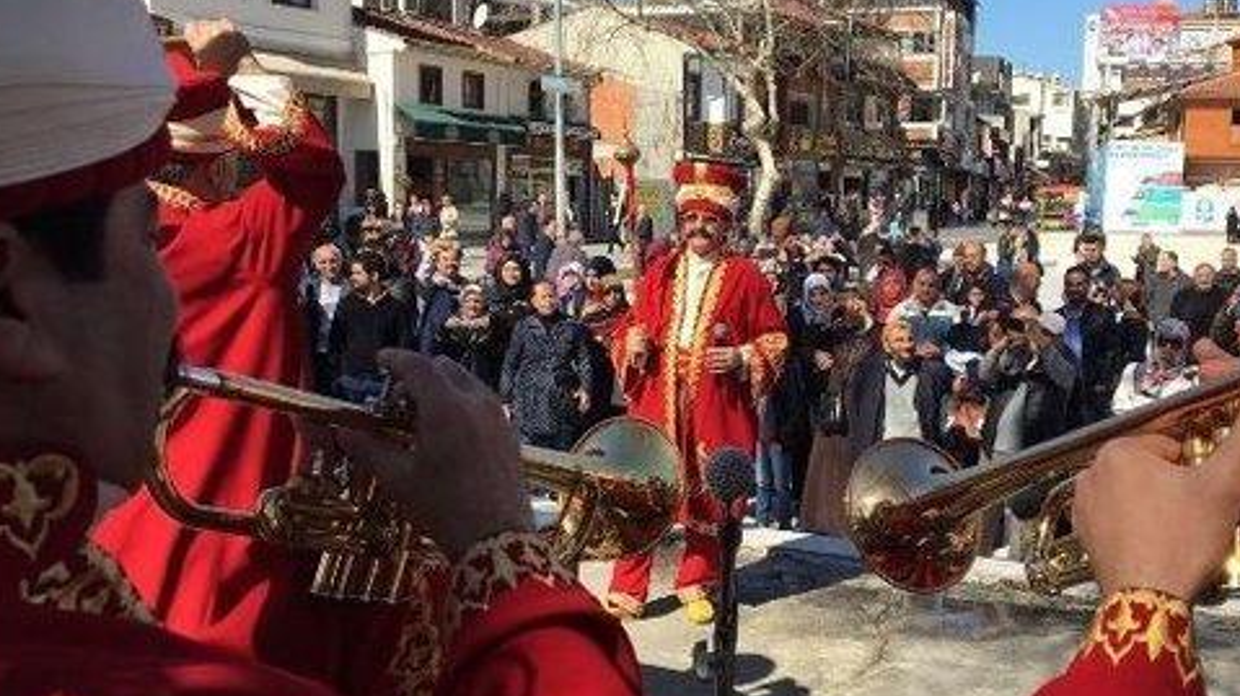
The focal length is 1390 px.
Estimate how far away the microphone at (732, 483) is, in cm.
340.9
